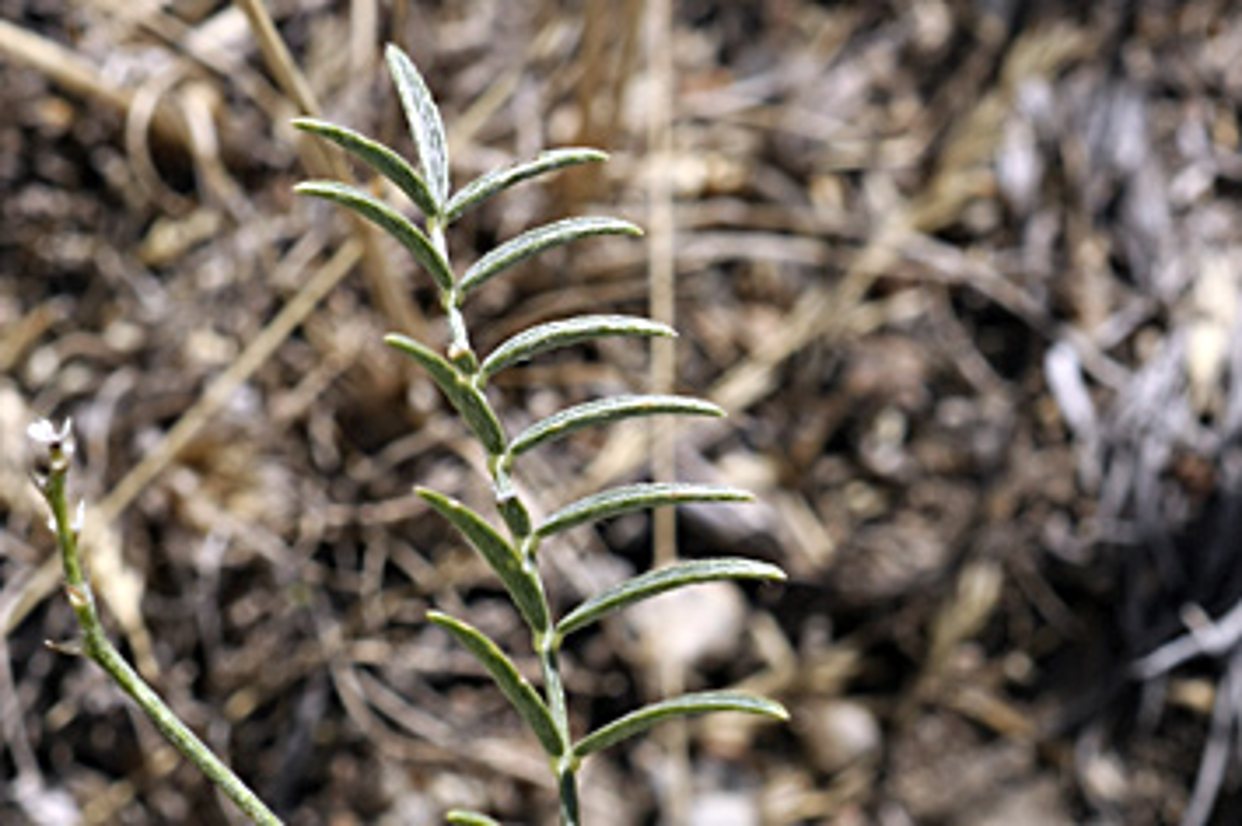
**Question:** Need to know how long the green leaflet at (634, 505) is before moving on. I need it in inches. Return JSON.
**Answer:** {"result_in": 0.6}

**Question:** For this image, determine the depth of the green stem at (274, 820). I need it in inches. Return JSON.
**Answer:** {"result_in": 8.9}

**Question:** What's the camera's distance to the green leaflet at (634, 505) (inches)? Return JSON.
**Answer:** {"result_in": 9.3}

